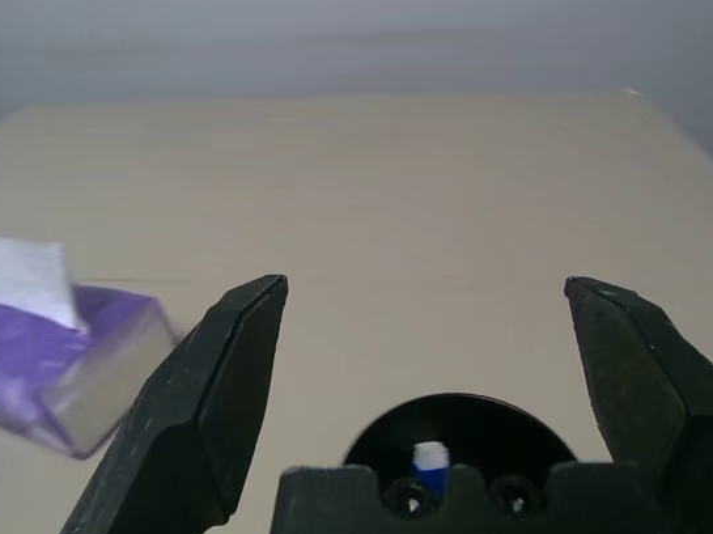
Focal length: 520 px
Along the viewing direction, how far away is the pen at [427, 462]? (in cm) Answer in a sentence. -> Along the camera's viewing axis, the pen at [427, 462] is 20.6 centimeters out.
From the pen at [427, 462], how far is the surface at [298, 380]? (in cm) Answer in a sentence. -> The vector from the pen at [427, 462] to the surface at [298, 380] has a length of 18.7 centimeters.
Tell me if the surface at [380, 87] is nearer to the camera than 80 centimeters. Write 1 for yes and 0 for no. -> 0
